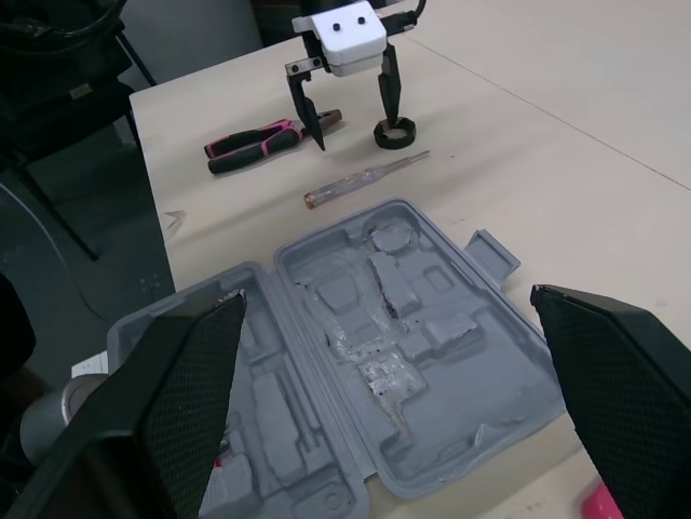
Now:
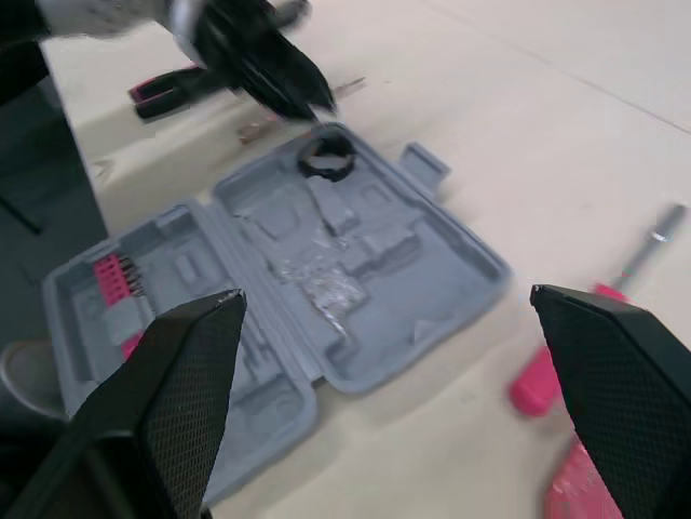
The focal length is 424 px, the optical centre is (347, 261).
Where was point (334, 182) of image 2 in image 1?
[397, 259]
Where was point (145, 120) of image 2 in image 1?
[217, 175]
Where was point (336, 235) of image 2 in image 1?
[397, 316]
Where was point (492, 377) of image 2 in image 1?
[558, 497]
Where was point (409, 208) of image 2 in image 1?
[474, 296]
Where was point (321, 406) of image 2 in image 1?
[371, 505]
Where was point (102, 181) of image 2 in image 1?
[172, 232]
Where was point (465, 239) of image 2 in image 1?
[533, 338]
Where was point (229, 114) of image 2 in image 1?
[300, 179]
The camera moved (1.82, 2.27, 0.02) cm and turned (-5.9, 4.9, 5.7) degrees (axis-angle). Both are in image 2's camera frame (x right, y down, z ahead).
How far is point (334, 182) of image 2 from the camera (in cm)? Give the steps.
Match in image 1: (397, 259)
Lens distortion: small
Corrected for the turn = (397, 259) rotated by (5.9, -4.9, -5.7) degrees = (358, 212)
Disparity in y = 212 - 182 = 30 px
Pixels from centre = 212 - 261 = -49 px
Depth = (focal length * move down - pixels from centre * move ahead) / disparity = (424 * 2.27 - (-49) * 0.02) / 30 = (962.48 - (-0.98)) / 30 = 963.46 / 30 = 32.1 cm
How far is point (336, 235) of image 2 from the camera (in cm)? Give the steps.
Match in image 1: (397, 316)
Lens distortion: small
Corrected for the turn = (397, 316) rotated by (5.9, -4.9, -5.7) degrees = (363, 268)
Disparity in y = 268 - 235 = 33 px
Pixels from centre = 268 - 261 = 7 px
Depth = (focal length * move down - pixels from centre * move ahead) / disparity = (424 * 2.27 - 7 * 0.02) / 33 = (962.48 - 0.14) / 33 = 962.34 / 33 = 29.2 cm
